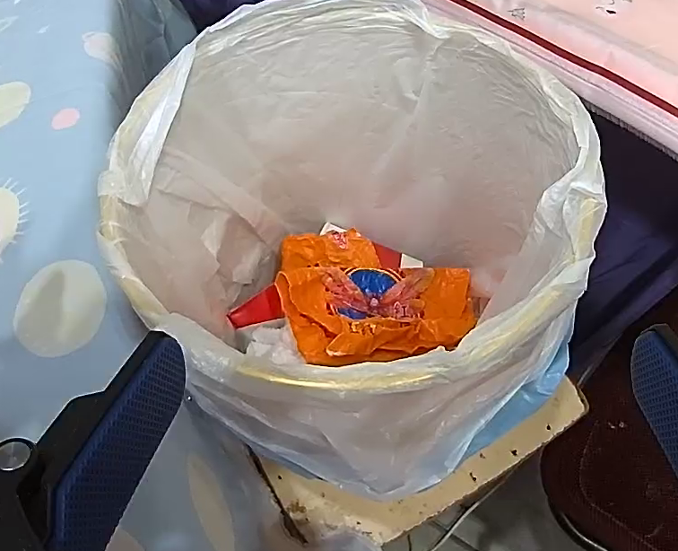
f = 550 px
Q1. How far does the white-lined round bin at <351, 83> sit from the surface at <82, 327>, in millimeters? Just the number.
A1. 239

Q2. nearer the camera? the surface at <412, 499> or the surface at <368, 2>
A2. surface at <368, 2>

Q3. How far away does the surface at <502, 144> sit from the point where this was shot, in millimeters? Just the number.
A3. 329

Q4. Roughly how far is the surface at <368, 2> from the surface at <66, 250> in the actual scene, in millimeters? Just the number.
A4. 230

